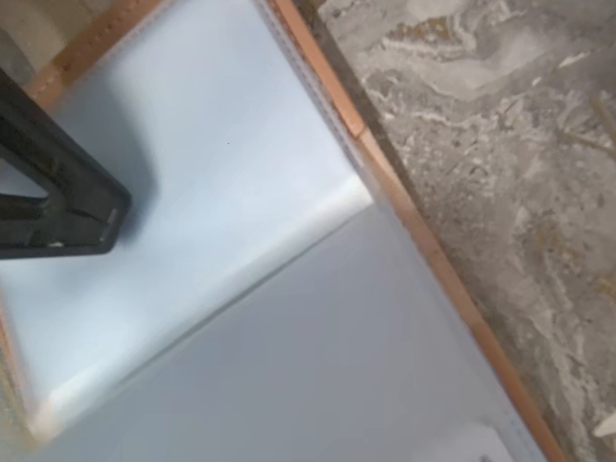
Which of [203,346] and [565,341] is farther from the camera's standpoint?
[203,346]

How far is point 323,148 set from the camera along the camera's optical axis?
0.366ft

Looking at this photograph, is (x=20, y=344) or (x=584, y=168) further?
(x=20, y=344)

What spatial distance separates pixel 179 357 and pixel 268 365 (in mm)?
23

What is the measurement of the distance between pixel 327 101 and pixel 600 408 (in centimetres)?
8.1

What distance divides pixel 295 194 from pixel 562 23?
6.3cm

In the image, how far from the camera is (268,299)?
0.113 meters

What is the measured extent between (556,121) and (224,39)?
7.5 cm

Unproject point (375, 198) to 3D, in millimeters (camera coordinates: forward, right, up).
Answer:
(108, 14, 6)

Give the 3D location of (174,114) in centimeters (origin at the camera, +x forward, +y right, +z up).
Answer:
(12.4, -3.1, 2.5)

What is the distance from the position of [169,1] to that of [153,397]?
8.7 centimetres

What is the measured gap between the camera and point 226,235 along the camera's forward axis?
11.7 centimetres

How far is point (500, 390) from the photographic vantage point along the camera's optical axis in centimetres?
9.6

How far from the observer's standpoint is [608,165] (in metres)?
0.097

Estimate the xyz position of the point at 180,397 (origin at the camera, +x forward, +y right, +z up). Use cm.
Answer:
(11.6, -2.9, -3.6)

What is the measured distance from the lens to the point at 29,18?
0.129m

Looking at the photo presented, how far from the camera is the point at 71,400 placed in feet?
0.414

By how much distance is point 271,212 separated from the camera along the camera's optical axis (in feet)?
0.376

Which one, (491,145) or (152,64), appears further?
(152,64)

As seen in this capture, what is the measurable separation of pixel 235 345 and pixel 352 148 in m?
0.048

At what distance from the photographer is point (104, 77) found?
0.130 metres
